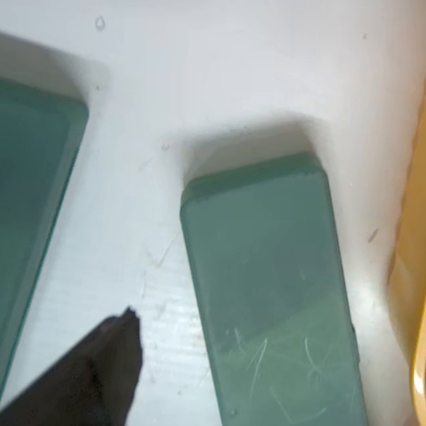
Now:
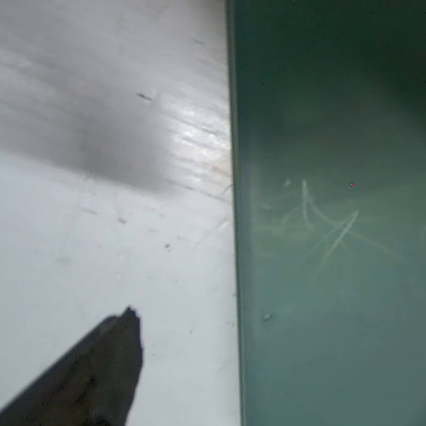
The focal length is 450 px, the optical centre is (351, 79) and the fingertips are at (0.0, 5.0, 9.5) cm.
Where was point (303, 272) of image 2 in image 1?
[246, 386]
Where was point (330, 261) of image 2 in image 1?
[260, 371]
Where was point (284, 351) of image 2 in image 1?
out of view
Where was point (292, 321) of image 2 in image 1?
[247, 412]
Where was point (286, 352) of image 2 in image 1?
out of view
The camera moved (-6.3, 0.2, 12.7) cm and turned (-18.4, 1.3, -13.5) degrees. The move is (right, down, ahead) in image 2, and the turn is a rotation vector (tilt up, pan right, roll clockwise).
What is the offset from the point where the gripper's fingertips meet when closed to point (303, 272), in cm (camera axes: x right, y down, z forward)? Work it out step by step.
Match in image 1: (246, 386)
Lens distortion: small
Corrected for the turn = (246, 386) rotated by (18.4, -1.3, 13.5) degrees = (206, 181)
Shift in x = 206 - 303 = -97 px
Pixels from centre = 206 - 351 = -145 px
Depth = (focal length * move right - pixels from centre * move ahead) / shift = (450 * (-6.3) - (-145) * 12.7) / (-97) = (-2835 - (-1841.5)) / (-97) = -993.5 / (-97) = 10.2 cm
Right of the camera ~ -1.1 cm
Down from the camera ~ 4.2 cm
From the fingertips = (right, down, depth) - fingertips = (-1.1, 4.2, 10.2) - (0.0, 5.0, 9.5) = (-1.1, -0.8, 0.7) cm
Between the fingers? maybe
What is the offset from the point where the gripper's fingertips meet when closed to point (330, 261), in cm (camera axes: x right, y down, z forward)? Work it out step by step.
Match in image 1: (260, 371)
Lens distortion: small
Corrected for the turn = (260, 371) rotated by (18.4, -1.3, 13.5) degrees = (219, 173)
Shift in x = 219 - 330 = -111 px
Pixels from centre = 219 - 351 = -132 px
Depth = (focal length * move right - pixels from centre * move ahead) / shift = (450 * (-6.3) - (-132) * 12.7) / (-111) = (-2835 - (-1676.4)) / (-111) = -1158.6 / (-111) = 10.4 cm
Right of the camera ~ -0.5 cm
Down from the camera ~ 4.0 cm
From the fingertips = (right, down, depth) - fingertips = (-0.5, 4.0, 10.4) - (0.0, 5.0, 9.5) = (-0.5, -1.0, 0.9) cm
Between the fingers? maybe
